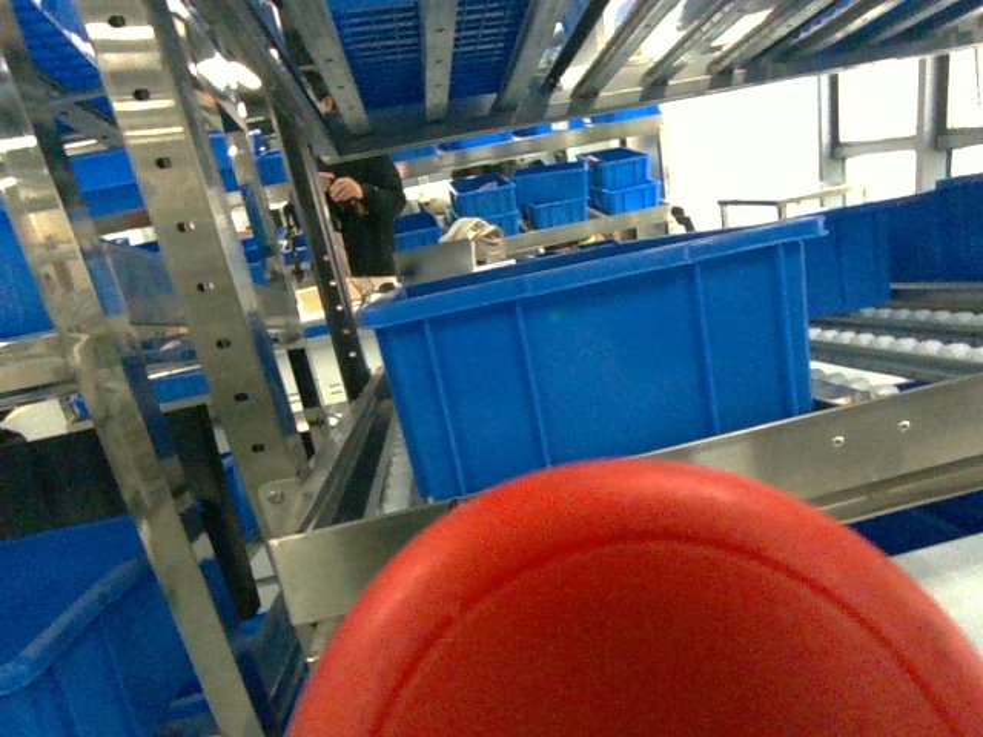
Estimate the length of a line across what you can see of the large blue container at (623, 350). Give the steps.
Real size ≈ 33.3 cm
Edges: (395, 401), (806, 311)
Size in the image = √((806 − 395)² + (401 − 311)²) = 421 px
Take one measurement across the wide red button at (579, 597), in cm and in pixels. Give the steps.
Real size ≈ 13.0 cm
Edges: (360, 597), (930, 597)
Size in the image = 930 − 360 = 570 px
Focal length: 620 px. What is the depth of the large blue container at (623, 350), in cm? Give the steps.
Depth = focal length × real size ÷ size in the image = 620 × 33.3 ÷ 421 = 49.0 cm
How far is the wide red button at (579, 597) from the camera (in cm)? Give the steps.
Depth = focal length × real size ÷ size in the image = 620 × 13.0 ÷ 570 = 14.1 cm
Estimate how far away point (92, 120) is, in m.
1.015
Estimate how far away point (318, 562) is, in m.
0.467
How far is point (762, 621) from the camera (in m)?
0.133
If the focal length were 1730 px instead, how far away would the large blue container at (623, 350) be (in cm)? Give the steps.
Depth = focal length × real size ÷ size in the image = 1730 × 33.3 ÷ 421 = 136.8 cm
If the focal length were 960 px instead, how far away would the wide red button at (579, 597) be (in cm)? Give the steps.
Depth = focal length × real size ÷ size in the image = 960 × 13.0 ÷ 570 = 21.9 cm
